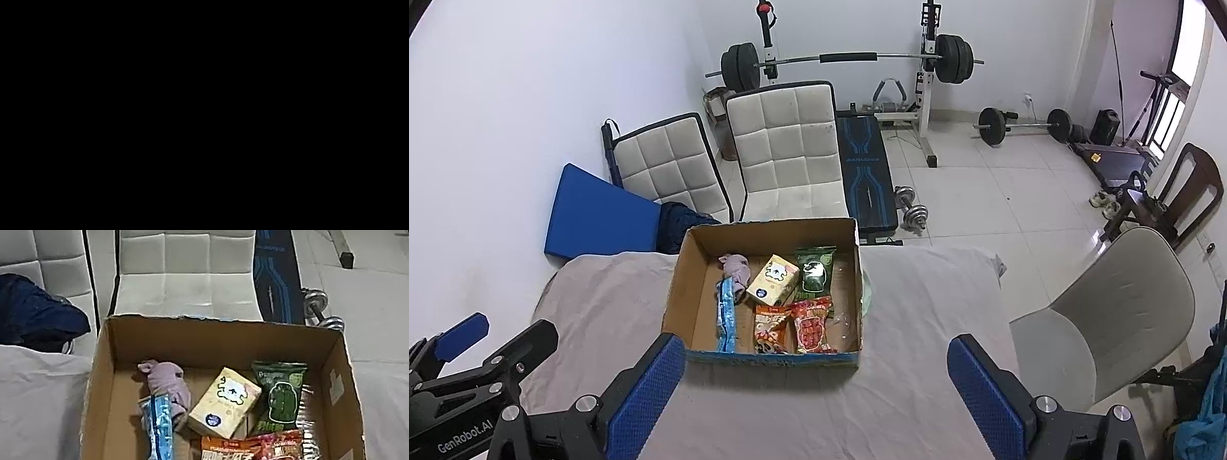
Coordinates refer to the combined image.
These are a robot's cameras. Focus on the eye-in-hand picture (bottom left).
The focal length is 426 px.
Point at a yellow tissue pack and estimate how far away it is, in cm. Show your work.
Position in the image: (225, 404)
Opposite edges: (203, 436), (247, 379)
Span in pixels = sqrt((247 - 203)^2 + (436 - 379)^2) = 72 px
Physical span: about 10.8 cm
Depth = focal length * physical span / span in pixels = 426 * 10.8 / 72 = 63.9 cm
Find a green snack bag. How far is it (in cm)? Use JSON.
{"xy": [278, 400], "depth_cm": 59.8}
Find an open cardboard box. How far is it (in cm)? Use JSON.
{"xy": [104, 397], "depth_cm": 63.3}
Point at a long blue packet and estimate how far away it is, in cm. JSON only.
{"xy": [161, 450], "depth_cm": 57.3}
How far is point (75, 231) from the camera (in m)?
1.20
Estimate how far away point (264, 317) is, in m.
1.67
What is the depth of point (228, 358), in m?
0.69
